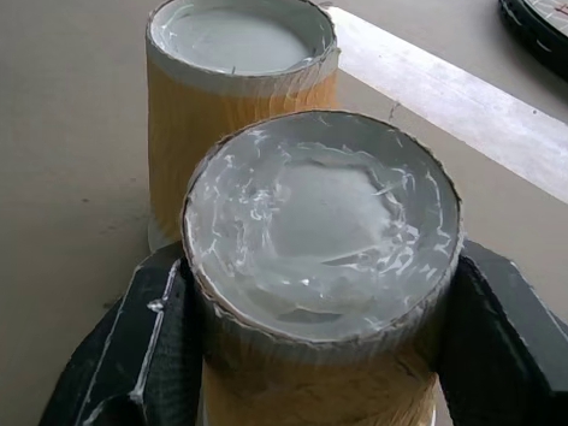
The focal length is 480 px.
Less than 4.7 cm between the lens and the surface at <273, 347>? no
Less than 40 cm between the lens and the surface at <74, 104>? yes
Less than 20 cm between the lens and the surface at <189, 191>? yes
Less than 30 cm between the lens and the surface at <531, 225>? yes
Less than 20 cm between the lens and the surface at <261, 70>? yes
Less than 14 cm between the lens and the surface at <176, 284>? yes
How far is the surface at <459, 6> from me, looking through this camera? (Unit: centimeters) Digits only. 31
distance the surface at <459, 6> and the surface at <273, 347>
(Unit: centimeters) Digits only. 31
